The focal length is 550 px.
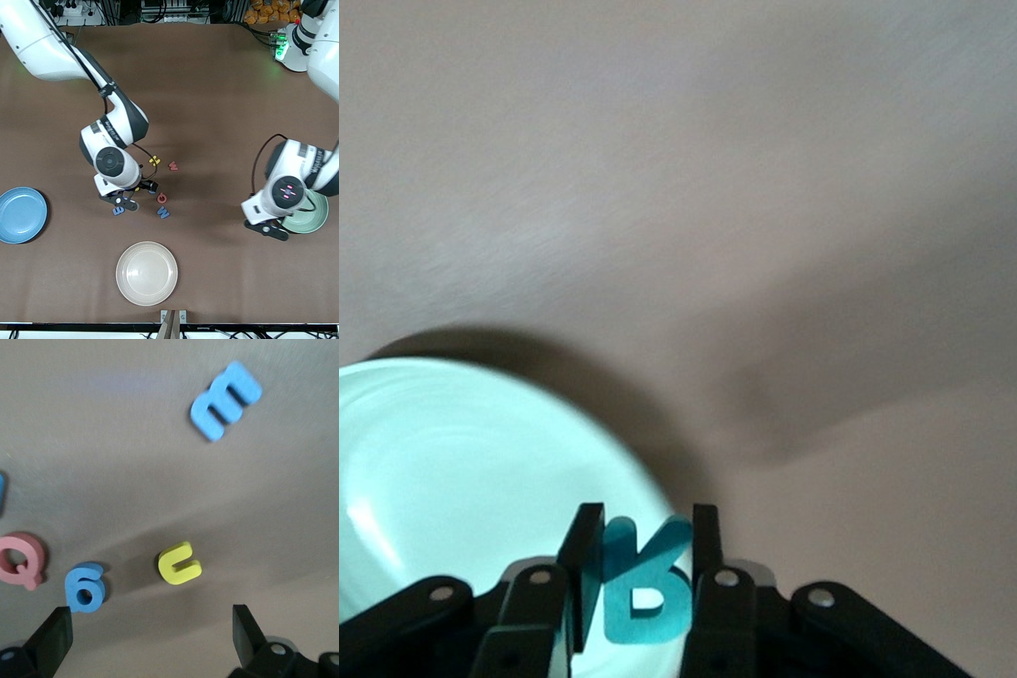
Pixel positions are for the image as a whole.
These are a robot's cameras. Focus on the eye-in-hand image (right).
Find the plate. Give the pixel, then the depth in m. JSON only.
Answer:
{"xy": [394, 467], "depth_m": 0.241}

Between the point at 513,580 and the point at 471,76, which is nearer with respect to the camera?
the point at 513,580

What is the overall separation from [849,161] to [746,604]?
143mm

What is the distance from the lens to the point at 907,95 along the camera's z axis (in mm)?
176

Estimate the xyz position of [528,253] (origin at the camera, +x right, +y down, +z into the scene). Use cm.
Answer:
(-5.6, -3.2, 20.7)

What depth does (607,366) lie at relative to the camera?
0.22 meters

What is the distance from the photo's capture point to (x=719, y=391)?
215 millimetres

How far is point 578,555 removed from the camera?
0.426 feet

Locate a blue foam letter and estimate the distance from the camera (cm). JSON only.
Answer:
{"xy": [637, 587], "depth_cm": 14.8}

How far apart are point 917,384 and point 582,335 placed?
12.9 centimetres

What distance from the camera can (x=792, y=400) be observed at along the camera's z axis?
0.21 metres

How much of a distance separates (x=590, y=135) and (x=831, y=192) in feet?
0.28

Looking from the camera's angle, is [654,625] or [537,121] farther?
[537,121]

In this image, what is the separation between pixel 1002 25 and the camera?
167mm

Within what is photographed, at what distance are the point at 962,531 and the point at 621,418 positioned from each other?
0.15 meters

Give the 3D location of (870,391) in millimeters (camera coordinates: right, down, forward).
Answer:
(74, 20, 208)

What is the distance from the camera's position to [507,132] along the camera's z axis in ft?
0.64

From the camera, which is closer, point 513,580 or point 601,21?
point 513,580

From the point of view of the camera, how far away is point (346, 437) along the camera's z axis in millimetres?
236
